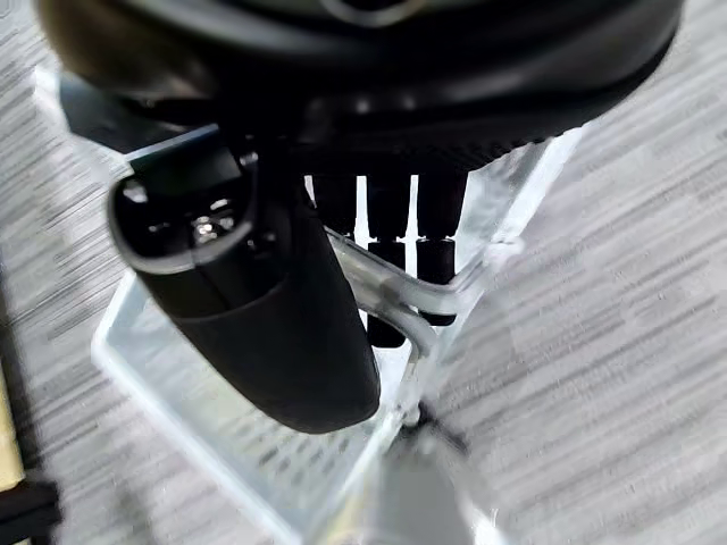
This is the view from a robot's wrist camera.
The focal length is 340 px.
Query: I'd like the distance from the camera to the surface at 66,337. (in centimeters) A rough figure will do.
Result: 72 centimetres.
Query: The surface at 693,32 is how far from the camera in centimeters? A rough figure will do.
Result: Depth: 60 centimetres.
Query: is the surface at 93,403 behind the surface at 715,404 depth-wise
(yes/no)
Result: yes
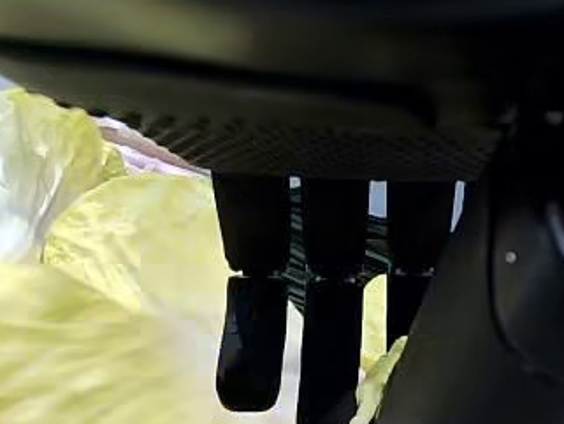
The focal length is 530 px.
Query: I'd like the distance from the camera to the surface at 445,386. (in centimeters) A rough figure will do.
Result: 6 centimetres.
Query: The surface at 232,291 is how far from the camera in centimeters? A rough figure will do.
Result: Depth: 15 centimetres.
Query: is the surface at 327,159 behind the surface at 151,248 depth-wise
(yes/no)
Result: no
